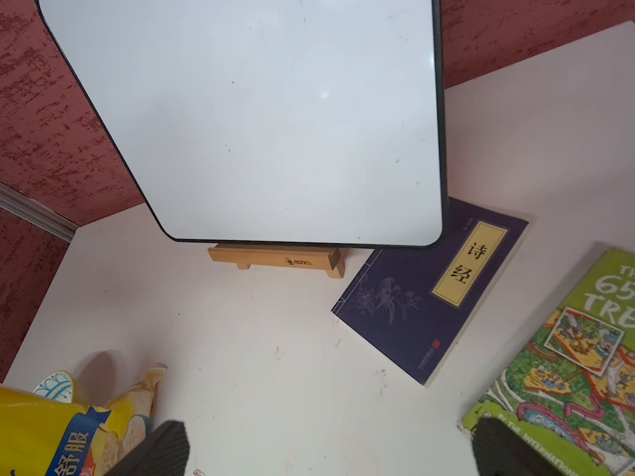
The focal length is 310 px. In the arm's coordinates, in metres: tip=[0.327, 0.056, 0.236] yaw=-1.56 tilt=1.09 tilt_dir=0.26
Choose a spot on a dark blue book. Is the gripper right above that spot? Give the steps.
Dark blue book: pixel (412, 295)
Where the gripper would land: (436, 462)
Offset right in the image ≈ 0.002 m
Offset up in the image ≈ 0.142 m
Image right, in the arm's axes = (cos(yaw), sin(yaw)) = (cos(-1.56), sin(-1.56)) = (0.011, -1.000)
Image up, in the arm's axes = (-sin(yaw), cos(yaw)) = (1.000, 0.011)
Move = offset right × image right + offset up × image up = 0.002 × (0.011, -1.000) + 0.142 × (1.000, 0.011) = (0.142, 0.000) m
Target = tip + move = (0.327, 0.056) + (0.142, 0.000) = (0.469, 0.056) m
Length of the move = √(0.142² + 0.000²) = 0.142 m
Lined up (within 0.02 m)? 0.142 ≥ 0.02, so no
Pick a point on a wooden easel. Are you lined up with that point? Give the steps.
Wooden easel: pixel (244, 254)
Where the gripper would land: (436, 462)
Offset right in the image ≈ -0.197 m
Offset up in the image ≈ 0.216 m
Image right, in the arm's axes = (cos(yaw), sin(yaw)) = (cos(-1.56), sin(-1.56)) = (0.011, -1.000)
Image up, in the arm's axes = (-sin(yaw), cos(yaw)) = (1.000, 0.011)
Move = offset right × image right + offset up × image up = -0.197 × (0.011, -1.000) + 0.216 × (1.000, 0.011) = (0.214, 0.199) m
Target = tip + move = (0.327, 0.056) + (0.214, 0.199) = (0.541, 0.255) m
Length of the move = √(0.214² + 0.199²) = 0.292 m
Lined up (within 0.02 m)? 0.292 ≥ 0.02, so no
